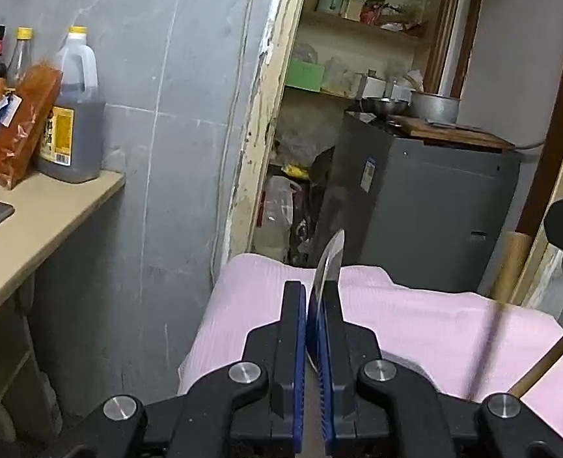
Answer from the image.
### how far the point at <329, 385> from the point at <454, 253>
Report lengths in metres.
roughly 1.255 metres

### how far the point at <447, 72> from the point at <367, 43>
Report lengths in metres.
roughly 0.439 metres

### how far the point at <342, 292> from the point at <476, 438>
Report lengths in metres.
roughly 0.392 metres

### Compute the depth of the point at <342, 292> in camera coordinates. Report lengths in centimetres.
roughly 45.5 centimetres

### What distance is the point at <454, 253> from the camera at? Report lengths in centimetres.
roughly 120.9 centimetres

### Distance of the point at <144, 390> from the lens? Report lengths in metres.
roughly 0.904 metres

